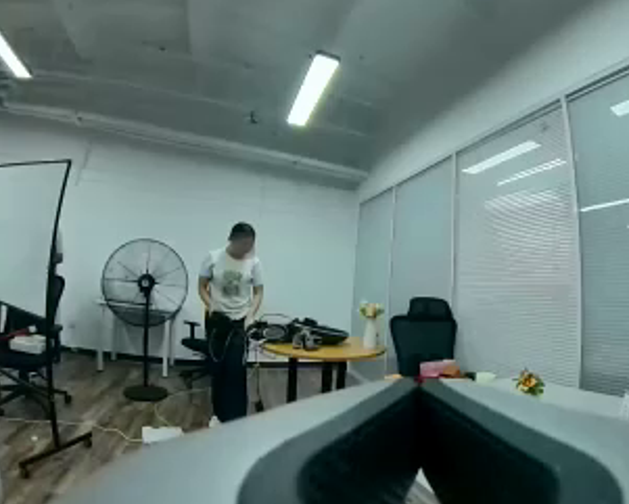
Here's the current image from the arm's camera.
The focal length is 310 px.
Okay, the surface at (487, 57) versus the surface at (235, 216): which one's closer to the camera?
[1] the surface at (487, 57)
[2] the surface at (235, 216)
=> [1] the surface at (487, 57)
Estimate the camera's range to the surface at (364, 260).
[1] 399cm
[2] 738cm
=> [1] 399cm
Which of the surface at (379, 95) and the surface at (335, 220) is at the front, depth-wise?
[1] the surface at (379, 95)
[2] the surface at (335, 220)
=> [1] the surface at (379, 95)
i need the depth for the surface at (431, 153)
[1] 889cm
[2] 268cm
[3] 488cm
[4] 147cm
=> [2] 268cm
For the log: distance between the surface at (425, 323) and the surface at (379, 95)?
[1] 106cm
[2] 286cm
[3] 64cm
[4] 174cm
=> [2] 286cm
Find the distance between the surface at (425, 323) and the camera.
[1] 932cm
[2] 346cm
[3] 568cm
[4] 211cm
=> [4] 211cm
